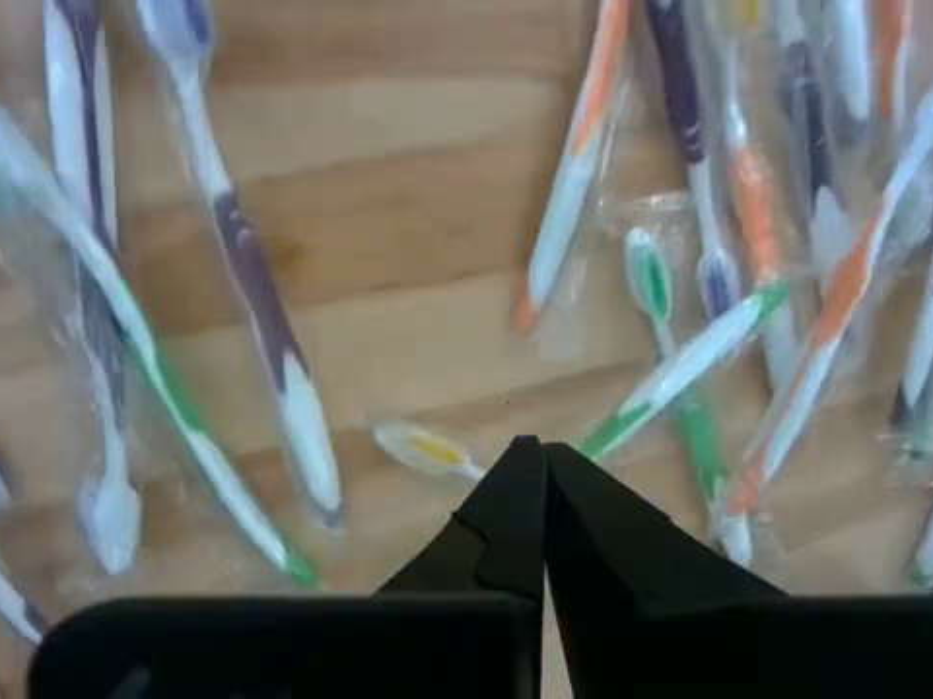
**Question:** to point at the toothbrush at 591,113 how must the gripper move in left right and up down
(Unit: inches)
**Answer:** Shift it 0.9 inches to the right and 2.3 inches up.

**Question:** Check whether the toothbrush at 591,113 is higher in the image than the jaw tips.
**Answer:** Yes.

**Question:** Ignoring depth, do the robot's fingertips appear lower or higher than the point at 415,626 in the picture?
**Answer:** The robot's fingertips are higher in the picture.

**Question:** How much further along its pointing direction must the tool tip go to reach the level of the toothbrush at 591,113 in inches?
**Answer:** Around 4.3 inches to go.

